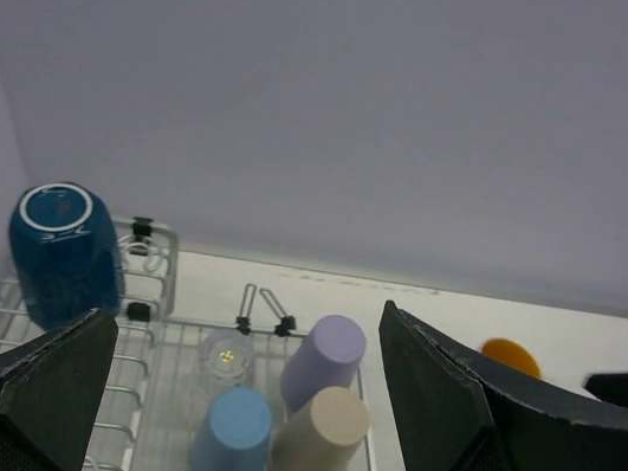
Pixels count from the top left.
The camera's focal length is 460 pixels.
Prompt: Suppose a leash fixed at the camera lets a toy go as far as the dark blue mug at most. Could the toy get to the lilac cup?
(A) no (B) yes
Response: A

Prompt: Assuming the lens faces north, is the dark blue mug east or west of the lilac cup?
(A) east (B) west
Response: B

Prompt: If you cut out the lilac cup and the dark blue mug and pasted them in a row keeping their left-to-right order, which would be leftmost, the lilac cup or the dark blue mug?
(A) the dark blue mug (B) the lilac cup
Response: A

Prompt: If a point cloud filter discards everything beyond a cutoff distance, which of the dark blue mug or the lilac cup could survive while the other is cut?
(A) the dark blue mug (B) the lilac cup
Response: A

